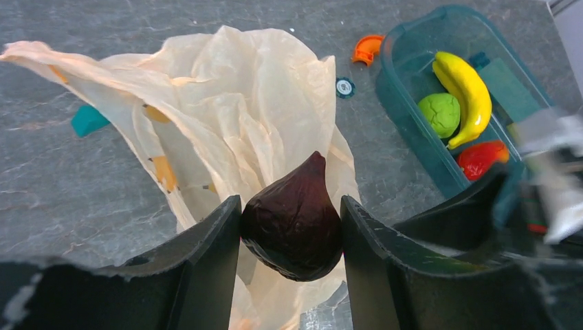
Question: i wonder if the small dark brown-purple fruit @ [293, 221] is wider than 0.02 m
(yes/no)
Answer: yes

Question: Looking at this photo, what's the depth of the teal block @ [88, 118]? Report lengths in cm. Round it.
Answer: 38 cm from the camera.

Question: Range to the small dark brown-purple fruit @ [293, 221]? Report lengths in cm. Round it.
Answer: That's 13 cm.

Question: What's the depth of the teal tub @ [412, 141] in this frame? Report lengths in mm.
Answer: Depth: 486 mm.

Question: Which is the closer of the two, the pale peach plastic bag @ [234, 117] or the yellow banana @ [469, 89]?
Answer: The closer one is the pale peach plastic bag.

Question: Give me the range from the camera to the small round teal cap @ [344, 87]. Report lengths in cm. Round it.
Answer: Looks like 50 cm.

